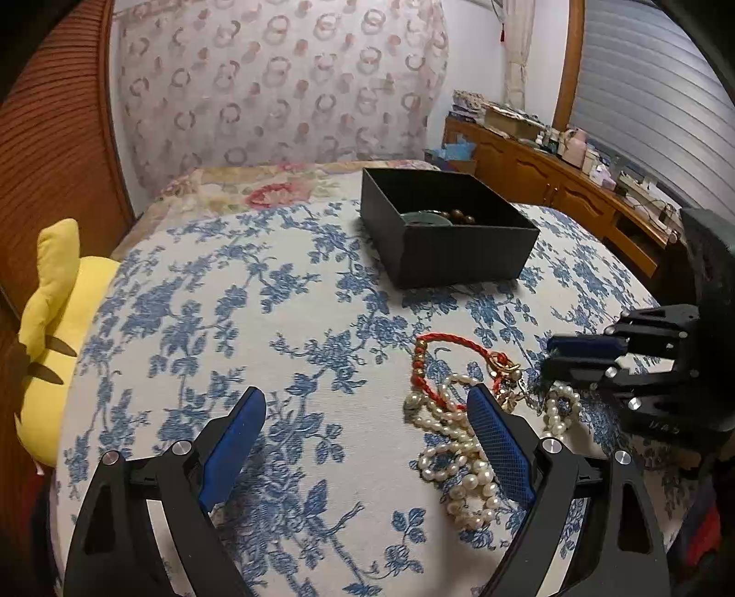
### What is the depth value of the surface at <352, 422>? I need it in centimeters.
14.0 cm

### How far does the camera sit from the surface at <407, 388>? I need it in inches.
6.2 in

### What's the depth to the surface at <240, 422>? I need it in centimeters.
8.8 cm

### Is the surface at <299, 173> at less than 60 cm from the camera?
No

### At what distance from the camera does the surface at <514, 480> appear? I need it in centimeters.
6.5 cm

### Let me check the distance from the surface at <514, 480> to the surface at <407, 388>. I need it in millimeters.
95 mm

